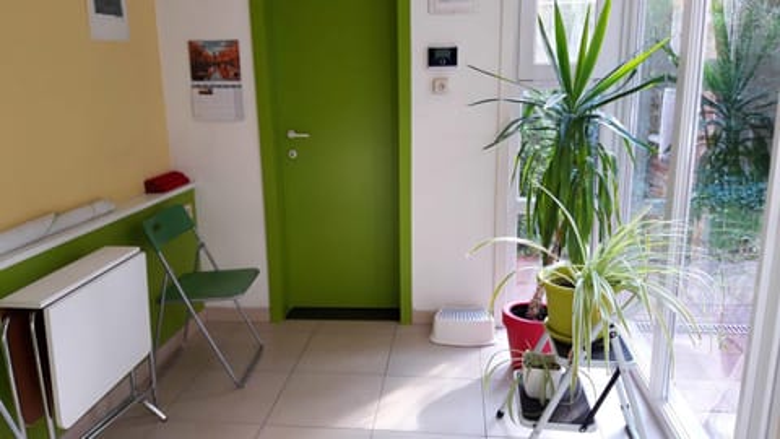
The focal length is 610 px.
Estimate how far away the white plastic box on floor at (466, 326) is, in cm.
335.3
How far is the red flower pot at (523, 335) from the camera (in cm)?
291.4
